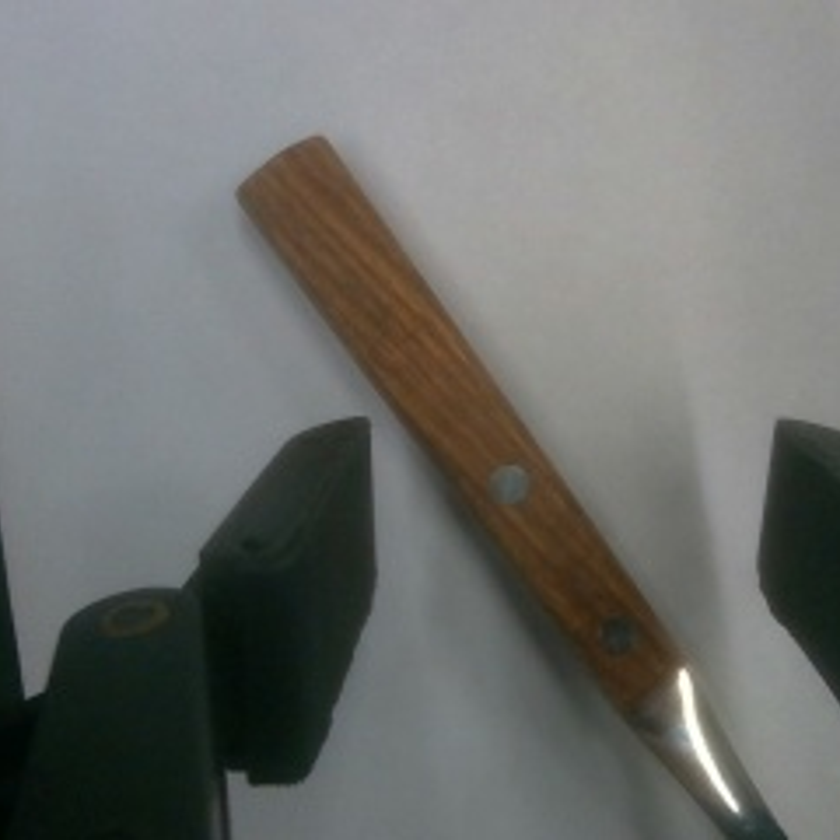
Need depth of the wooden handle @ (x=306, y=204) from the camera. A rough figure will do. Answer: The wooden handle @ (x=306, y=204) has a depth from the camera of 12 cm.
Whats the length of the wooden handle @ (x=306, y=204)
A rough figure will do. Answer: Tip to tip, the wooden handle @ (x=306, y=204) measures about 10 cm.
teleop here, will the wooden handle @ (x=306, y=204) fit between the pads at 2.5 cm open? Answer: yep
